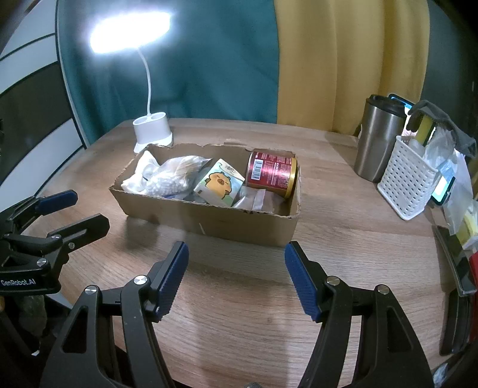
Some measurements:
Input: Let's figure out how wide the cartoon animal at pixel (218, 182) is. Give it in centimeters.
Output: 3.4 cm
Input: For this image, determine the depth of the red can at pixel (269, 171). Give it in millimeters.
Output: 229 mm
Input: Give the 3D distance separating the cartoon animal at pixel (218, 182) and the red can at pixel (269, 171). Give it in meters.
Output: 0.066 m
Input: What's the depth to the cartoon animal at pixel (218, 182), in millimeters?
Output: 224 mm
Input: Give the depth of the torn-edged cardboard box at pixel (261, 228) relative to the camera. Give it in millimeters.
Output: 198 mm
